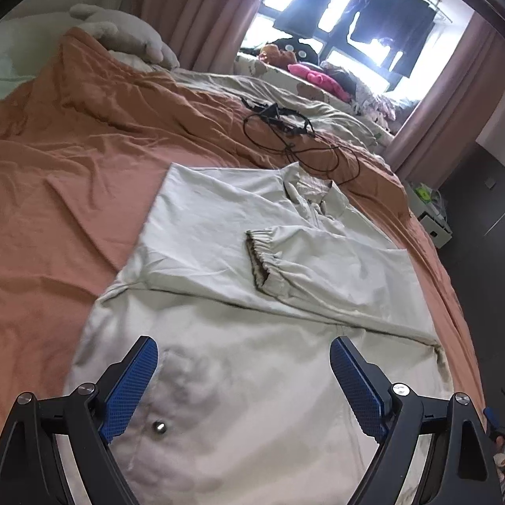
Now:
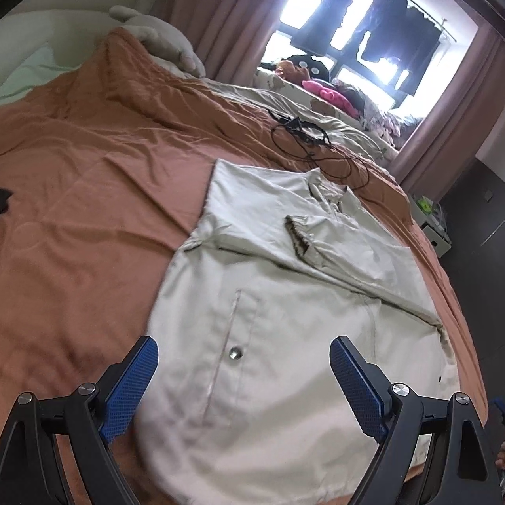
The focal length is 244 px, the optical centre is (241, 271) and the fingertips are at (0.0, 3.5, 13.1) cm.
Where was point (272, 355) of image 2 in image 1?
[206, 426]
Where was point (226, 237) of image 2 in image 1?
[156, 276]
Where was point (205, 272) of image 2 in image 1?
[130, 325]
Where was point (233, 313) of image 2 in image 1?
[157, 379]
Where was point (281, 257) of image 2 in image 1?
[230, 293]
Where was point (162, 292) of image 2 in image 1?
[74, 360]
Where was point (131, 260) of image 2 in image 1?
[53, 315]
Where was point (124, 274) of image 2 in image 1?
[45, 334]
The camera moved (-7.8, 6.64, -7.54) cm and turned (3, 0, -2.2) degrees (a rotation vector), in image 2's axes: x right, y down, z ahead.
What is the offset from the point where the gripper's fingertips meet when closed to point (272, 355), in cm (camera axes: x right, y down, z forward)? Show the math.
In image 1: (206, 426)
Lens distortion: too large to triangulate
Depth ≈ 27.7 cm
Right of the camera ≈ 3.7 cm
Down from the camera ≈ 10.0 cm
Offset = (right, down, depth) − fingertips = (3.7, 10.0, 27.7) − (0.0, 3.5, 13.1) = (3.7, 6.5, 14.6) cm
Between the fingers? no
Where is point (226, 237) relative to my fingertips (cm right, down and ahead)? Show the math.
In image 1: (156, 276)
Lens distortion: small
Without the rotation = (156, 276) rotated by (-3, 0, 2.2) degrees = (155, 286)
Disparity in x = 155 − 226 = -71 px
Pixels from centre = 155 − 241 = -86 px
Depth = (focal length × move right − pixels from centre × move ahead) / disparity = (244 × (-7.8) − (-86) × (-7.54)) / (-71) = (-1903.2 − 648.44) / (-71) = -2551.64 / (-71) = 35.9 cm
Right of the camera = (x − centre x) × depth / focal length = (226 − 241) × 35.9 / 244 = -2.2 cm
Down from the camera = (y − centre y) × depth / focal length = (237 − 271) × 35.9 / 244 = -5.0 cm
Offset = (right, down, depth) − fingertips = (-2.2, -5.0, 35.9) − (0.0, 3.5, 13.1) = (-2.2, -8.5, 22.8) cm
Between the fingers? no
